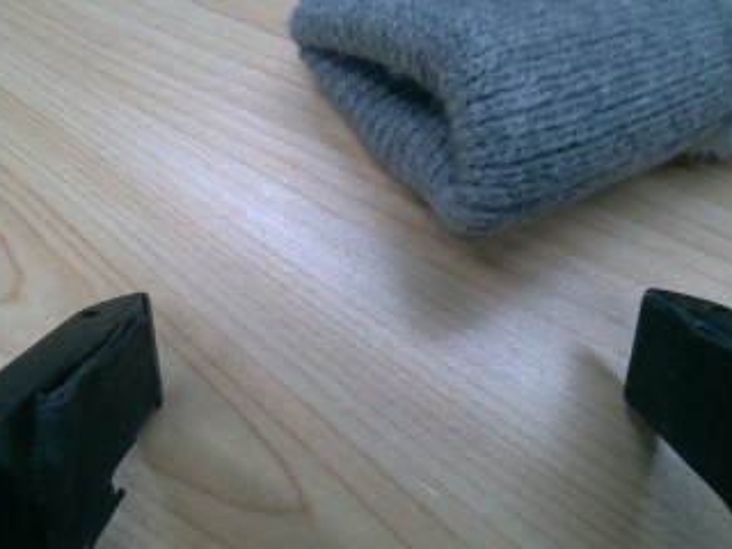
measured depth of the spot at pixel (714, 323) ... 7.0 centimeters.
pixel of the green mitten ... Not visible.
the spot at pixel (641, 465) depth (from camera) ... 9.4 centimeters.
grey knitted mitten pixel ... (550, 92)
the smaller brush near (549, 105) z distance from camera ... Not found.
